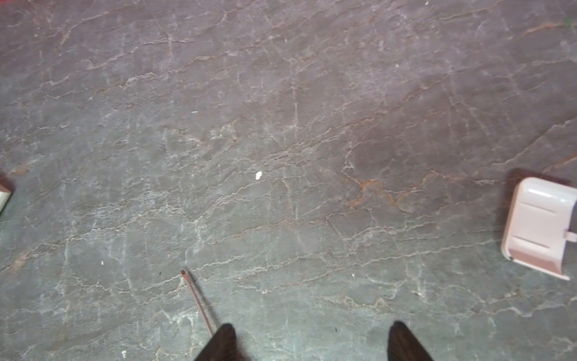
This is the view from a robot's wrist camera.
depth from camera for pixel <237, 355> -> Approximately 221 mm.
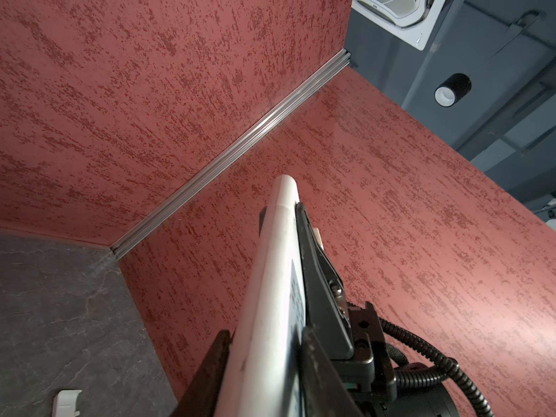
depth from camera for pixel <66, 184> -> Approximately 466 mm.
